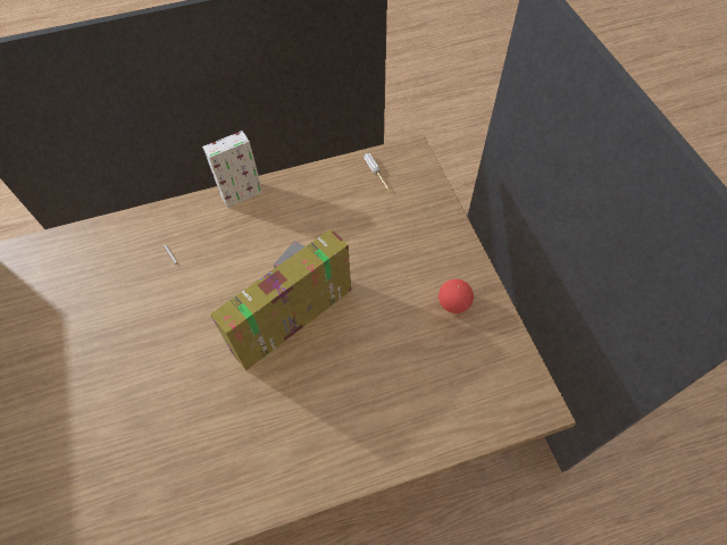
[INFO] the surface at (299, 279) observed depth: 1.06m
[INFO] measured distance the surface at (274, 263) to the box at (234, 168): 0.25m
[INFO] the box at (234, 168) distance from viewpoint: 1.29m
[INFO] the surface at (138, 158) depth value: 1.70m
